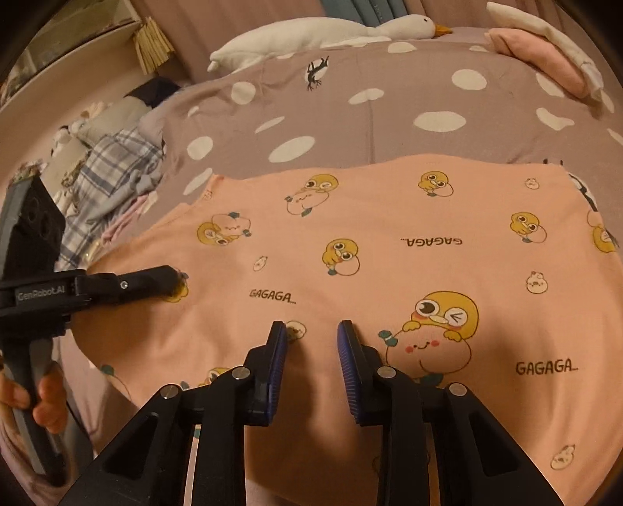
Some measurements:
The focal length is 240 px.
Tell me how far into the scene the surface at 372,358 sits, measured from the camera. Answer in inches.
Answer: I'd estimate 3.5 in.
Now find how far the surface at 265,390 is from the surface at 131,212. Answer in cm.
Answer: approx 58.5 cm
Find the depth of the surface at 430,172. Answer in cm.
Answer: Roughly 15.2 cm from the viewpoint.
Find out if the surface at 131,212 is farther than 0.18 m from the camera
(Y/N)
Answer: Y.
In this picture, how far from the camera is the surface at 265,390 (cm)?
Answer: About 7.3 cm.
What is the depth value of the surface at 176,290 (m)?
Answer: That's 0.155 m.
